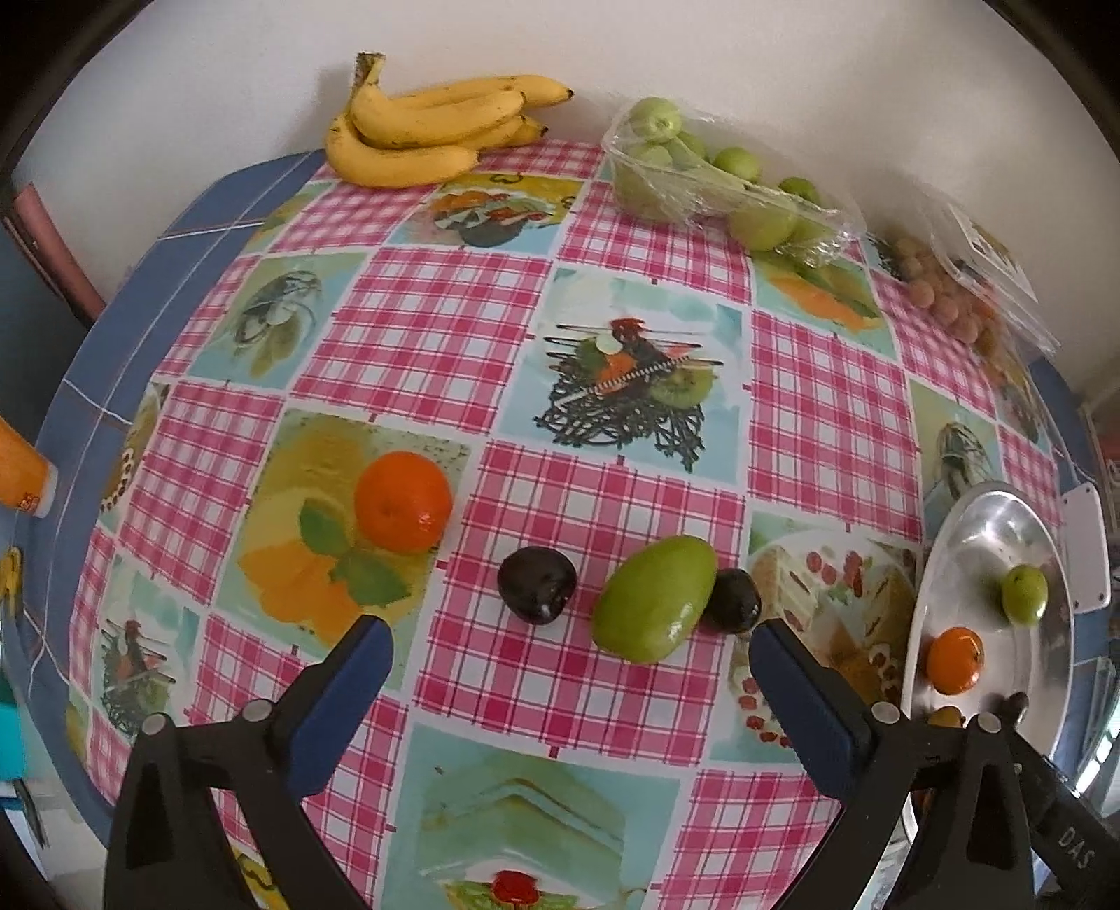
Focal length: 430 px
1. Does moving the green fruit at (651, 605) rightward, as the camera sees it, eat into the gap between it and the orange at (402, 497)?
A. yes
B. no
B
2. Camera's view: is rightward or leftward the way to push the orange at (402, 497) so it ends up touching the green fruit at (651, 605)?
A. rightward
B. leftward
A
